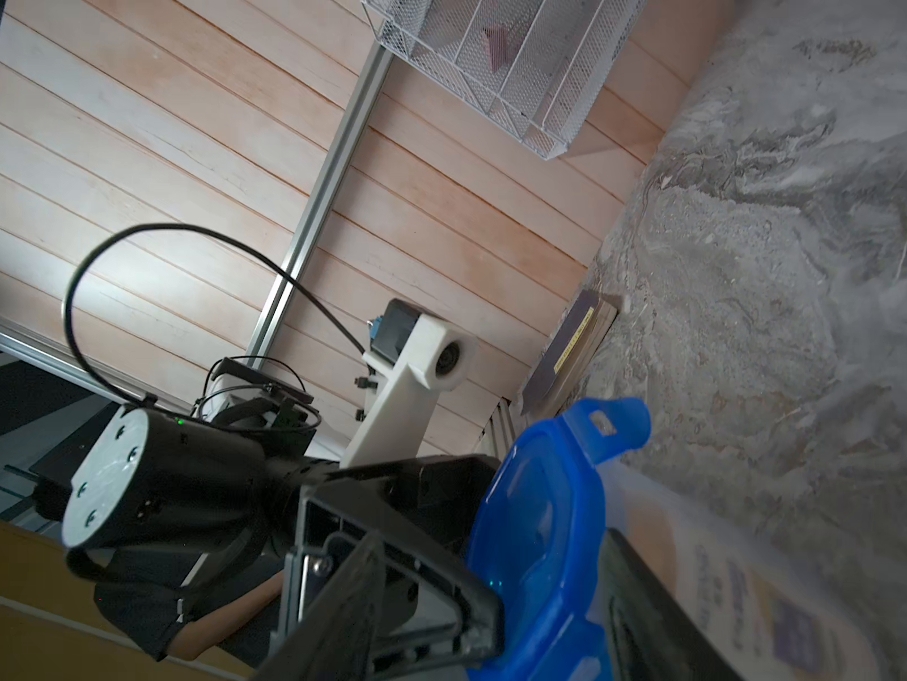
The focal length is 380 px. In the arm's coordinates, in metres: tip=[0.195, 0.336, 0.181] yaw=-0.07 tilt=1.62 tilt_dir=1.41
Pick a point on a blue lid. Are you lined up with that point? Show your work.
Blue lid: pixel (563, 528)
Spot straight below the gripper: (594, 600)
Gap right in the picture ~ 0.004 m
Gap up in the picture ~ 0.015 m
Picture right, in the arm's axes = (cos(yaw), sin(yaw)) = (cos(-0.07), sin(-0.07)) = (0.998, -0.070)
Picture up, in the arm's axes = (-sin(yaw), cos(yaw)) = (0.070, 0.998)
Move = gap right * picture right + gap up * picture up = 0.004 * (0.998, -0.070) + 0.015 * (0.070, 0.998) = (0.005, 0.015) m
Goal = tip + move = (0.195, 0.336) + (0.005, 0.015) = (0.200, 0.351) m
Length of the move = sqrt(0.005**2 + 0.015**2) = 0.016 m
Lined up (within 0.02 m)? 0.016 < 0.02, so yes
